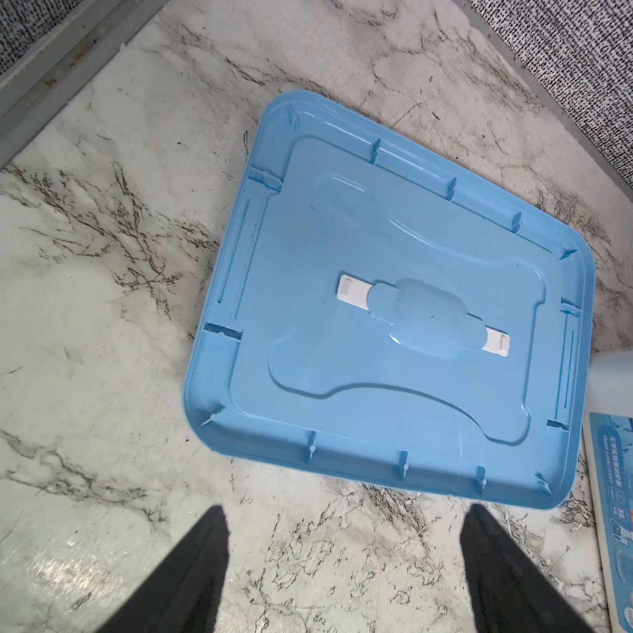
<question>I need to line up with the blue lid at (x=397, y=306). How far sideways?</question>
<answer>4.7 cm right</answer>
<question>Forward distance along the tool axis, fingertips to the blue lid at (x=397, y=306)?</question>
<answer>19.5 cm</answer>
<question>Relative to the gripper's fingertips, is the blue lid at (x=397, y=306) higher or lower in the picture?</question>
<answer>higher</answer>
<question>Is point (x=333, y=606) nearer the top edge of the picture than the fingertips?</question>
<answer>no</answer>
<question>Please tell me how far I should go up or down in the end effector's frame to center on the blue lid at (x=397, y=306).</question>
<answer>2.6 cm down</answer>
